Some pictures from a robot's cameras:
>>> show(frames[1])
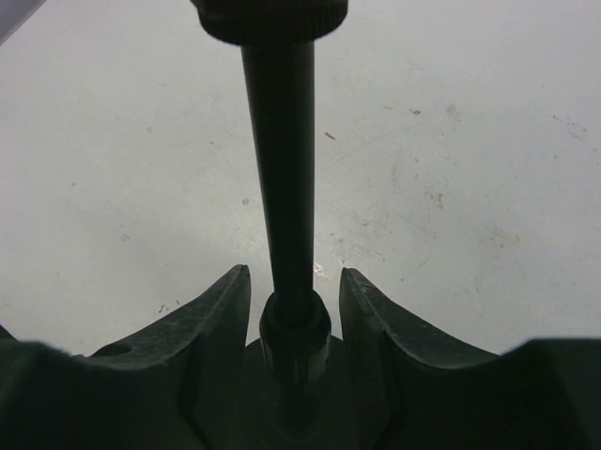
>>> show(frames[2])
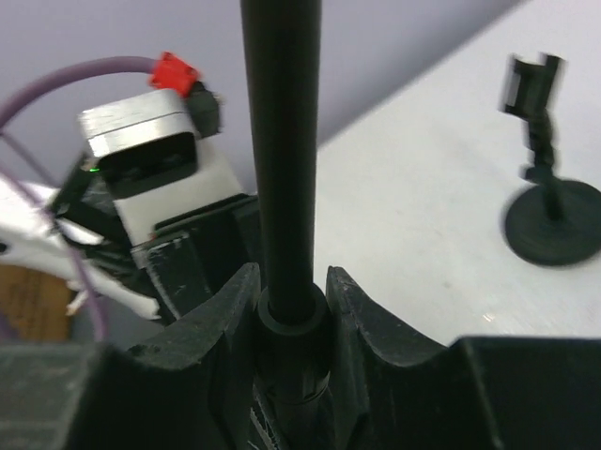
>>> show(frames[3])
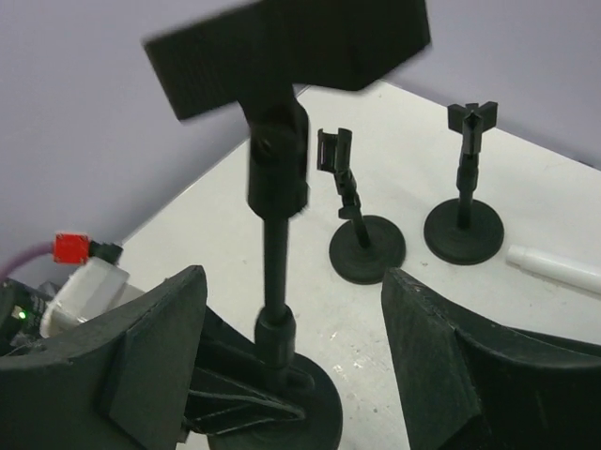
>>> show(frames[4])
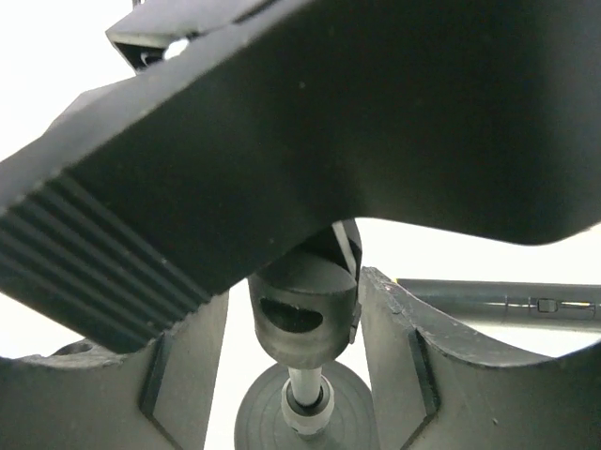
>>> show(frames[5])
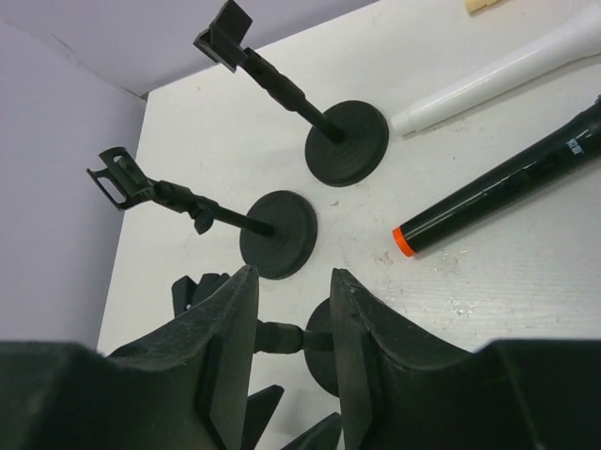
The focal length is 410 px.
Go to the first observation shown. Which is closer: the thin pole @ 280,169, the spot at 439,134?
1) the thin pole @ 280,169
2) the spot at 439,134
1
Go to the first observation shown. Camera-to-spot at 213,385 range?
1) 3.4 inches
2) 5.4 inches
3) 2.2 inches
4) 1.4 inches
1
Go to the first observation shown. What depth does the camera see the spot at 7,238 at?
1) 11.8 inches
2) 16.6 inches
2
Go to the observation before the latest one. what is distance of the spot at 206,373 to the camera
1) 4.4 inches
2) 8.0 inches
1
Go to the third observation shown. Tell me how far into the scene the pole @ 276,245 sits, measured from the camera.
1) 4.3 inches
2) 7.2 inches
2
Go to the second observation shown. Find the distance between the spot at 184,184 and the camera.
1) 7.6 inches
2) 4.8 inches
1
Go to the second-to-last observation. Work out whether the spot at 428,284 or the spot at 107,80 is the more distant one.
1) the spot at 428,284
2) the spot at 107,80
2
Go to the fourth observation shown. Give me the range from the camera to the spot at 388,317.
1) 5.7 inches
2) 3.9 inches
2
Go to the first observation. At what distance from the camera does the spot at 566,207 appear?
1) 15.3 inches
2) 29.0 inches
1
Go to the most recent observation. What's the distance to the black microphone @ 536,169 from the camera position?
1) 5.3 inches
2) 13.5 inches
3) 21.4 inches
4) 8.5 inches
2
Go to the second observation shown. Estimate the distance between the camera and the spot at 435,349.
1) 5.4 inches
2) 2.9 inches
2
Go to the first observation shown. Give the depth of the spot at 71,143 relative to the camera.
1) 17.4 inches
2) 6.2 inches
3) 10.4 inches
1
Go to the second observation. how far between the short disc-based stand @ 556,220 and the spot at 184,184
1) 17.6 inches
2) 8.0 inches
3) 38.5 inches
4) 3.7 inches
1
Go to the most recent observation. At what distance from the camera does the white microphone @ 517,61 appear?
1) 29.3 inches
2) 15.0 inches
2
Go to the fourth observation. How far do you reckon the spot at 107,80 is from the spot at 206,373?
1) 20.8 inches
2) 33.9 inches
1
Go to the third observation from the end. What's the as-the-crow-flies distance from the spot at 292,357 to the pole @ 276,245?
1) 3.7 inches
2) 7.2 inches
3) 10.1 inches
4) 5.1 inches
1
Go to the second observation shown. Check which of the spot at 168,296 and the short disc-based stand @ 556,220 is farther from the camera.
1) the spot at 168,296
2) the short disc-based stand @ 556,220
2
